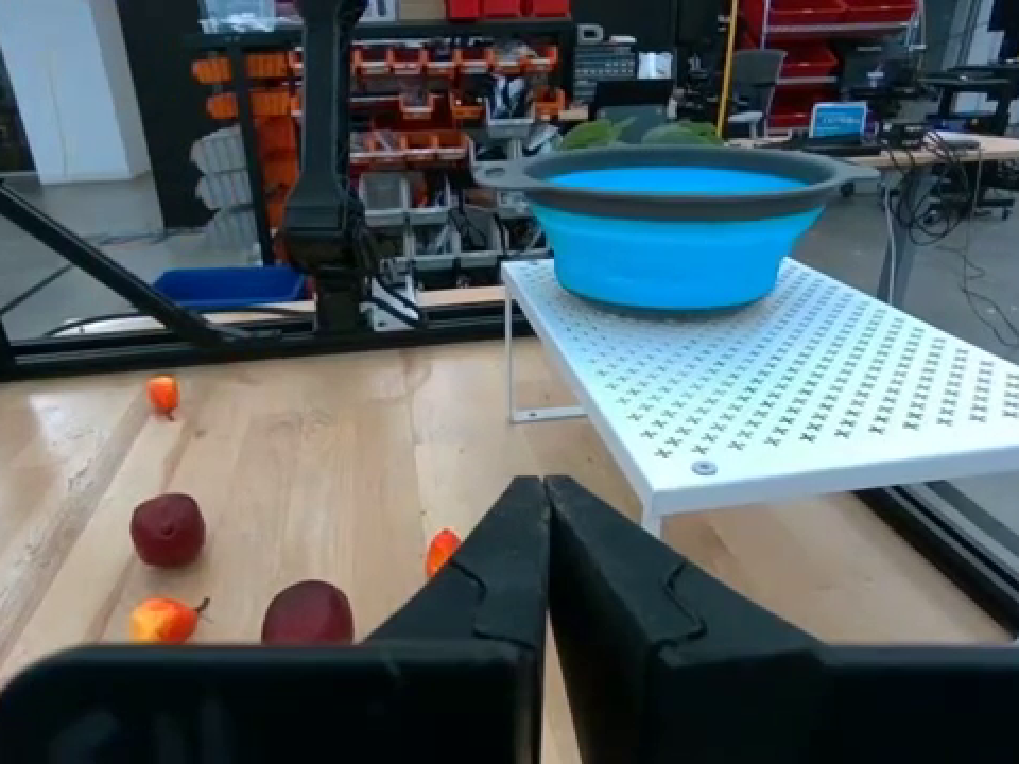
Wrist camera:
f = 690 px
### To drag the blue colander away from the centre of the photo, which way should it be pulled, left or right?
right

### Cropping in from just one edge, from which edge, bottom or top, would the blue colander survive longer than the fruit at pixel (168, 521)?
bottom

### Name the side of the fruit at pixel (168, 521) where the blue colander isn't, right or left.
left

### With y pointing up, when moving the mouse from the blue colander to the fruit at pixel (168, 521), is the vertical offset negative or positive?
negative

